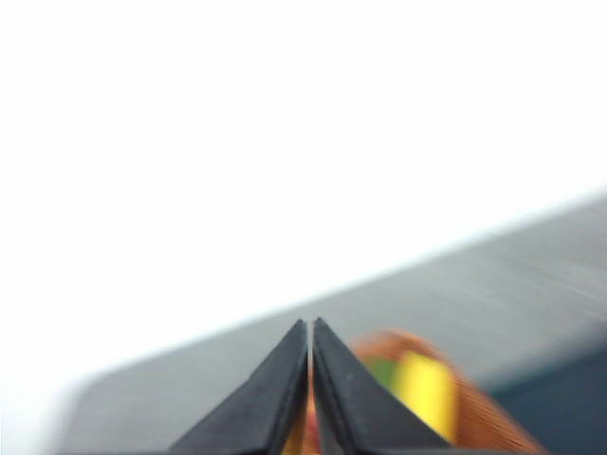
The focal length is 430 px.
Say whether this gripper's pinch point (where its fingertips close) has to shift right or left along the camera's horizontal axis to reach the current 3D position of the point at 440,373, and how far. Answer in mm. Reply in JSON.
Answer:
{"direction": "right", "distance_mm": 142}

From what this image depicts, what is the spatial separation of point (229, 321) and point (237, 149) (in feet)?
1.014

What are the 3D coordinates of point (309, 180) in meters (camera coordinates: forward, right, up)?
(0.745, -0.002, 0.082)

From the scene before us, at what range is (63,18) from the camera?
0.567m

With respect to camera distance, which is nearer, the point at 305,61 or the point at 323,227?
the point at 305,61

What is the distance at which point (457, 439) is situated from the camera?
1.465 ft

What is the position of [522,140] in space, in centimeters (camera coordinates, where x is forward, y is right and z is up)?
(86.0, 42.0, 17.4)

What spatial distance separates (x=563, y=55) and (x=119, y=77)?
2.611ft

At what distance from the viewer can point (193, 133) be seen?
2.170ft

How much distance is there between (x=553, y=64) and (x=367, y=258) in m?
0.513

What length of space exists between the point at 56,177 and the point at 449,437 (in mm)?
613

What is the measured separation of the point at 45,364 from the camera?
0.694 meters

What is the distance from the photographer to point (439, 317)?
26.55 inches

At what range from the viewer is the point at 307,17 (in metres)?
0.663

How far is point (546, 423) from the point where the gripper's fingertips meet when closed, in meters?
0.450

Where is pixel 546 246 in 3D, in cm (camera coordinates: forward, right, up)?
(80.2, 43.7, -3.5)

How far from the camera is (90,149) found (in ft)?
2.047

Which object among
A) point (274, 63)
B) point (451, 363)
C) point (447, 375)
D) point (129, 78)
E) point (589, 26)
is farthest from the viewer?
point (589, 26)

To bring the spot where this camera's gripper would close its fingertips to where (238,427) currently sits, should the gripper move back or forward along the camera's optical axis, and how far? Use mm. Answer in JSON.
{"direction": "back", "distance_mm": 50}

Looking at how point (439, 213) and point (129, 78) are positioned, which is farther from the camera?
point (439, 213)

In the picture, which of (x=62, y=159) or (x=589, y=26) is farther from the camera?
(x=589, y=26)

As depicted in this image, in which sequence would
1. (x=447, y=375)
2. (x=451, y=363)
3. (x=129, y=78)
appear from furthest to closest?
1. (x=129, y=78)
2. (x=451, y=363)
3. (x=447, y=375)

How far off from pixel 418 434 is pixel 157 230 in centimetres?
67.2

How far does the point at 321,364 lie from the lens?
96 mm

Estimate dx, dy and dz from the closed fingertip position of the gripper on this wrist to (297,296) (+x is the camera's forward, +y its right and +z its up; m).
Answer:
(0.681, -0.026, -0.098)

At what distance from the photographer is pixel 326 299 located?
80.5 cm

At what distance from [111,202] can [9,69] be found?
21.3cm
